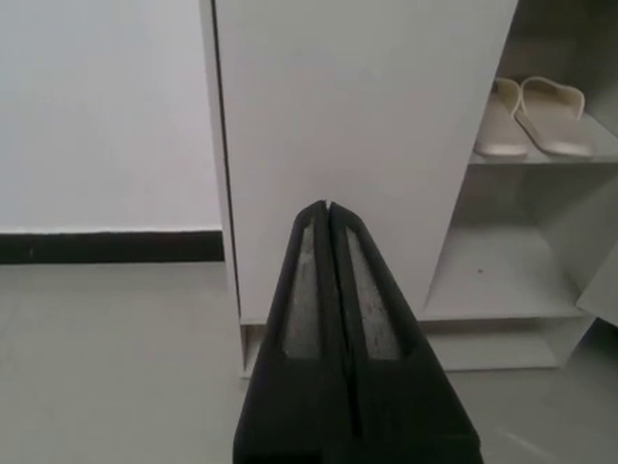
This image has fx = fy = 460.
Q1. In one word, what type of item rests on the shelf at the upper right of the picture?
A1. Slippers

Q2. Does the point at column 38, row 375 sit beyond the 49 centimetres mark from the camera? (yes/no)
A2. yes

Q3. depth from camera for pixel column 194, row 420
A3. ~70.1 centimetres

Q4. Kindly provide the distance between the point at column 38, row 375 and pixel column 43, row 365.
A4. ~1.8 centimetres

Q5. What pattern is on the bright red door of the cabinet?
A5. The door is plain white.

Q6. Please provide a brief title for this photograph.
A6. Gripper Facing a Shoe Cabinet

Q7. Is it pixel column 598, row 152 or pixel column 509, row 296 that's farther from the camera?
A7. pixel column 509, row 296

